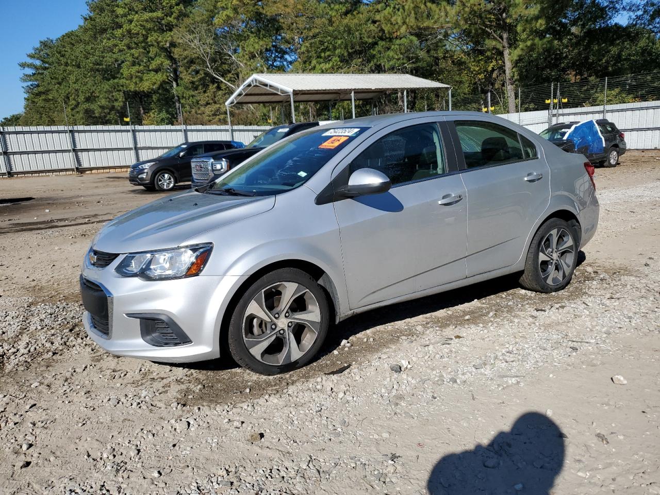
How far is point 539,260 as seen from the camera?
4613 millimetres

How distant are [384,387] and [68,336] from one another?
2700mm

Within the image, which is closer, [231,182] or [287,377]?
[287,377]

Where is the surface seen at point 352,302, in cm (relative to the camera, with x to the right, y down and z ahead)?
(16, 39, 362)

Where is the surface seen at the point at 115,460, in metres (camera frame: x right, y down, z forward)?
(-1.09, 1.08, 2.63)

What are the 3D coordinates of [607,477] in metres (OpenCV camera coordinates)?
(1.25, 1.04, 2.33)

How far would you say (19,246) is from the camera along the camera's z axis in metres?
8.09

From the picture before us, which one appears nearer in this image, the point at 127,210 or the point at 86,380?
the point at 86,380

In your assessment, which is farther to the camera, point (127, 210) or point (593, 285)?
point (127, 210)

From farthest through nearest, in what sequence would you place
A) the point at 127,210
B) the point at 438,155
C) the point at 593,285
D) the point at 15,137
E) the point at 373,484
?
the point at 15,137 > the point at 127,210 > the point at 593,285 > the point at 438,155 > the point at 373,484

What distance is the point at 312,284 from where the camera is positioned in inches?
134

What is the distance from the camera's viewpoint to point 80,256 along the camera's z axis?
281 inches

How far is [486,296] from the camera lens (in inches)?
191

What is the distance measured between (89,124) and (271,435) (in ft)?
97.2

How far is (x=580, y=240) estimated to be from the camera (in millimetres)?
4895

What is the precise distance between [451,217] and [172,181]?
14.9 meters

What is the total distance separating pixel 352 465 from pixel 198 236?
157cm

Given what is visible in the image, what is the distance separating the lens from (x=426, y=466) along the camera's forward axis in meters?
2.48

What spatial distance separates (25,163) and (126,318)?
25722mm

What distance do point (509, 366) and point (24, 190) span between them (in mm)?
19291

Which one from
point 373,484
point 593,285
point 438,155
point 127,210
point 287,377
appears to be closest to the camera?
point 373,484

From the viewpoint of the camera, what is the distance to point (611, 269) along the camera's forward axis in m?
5.49

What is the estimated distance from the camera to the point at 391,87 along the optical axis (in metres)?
24.5
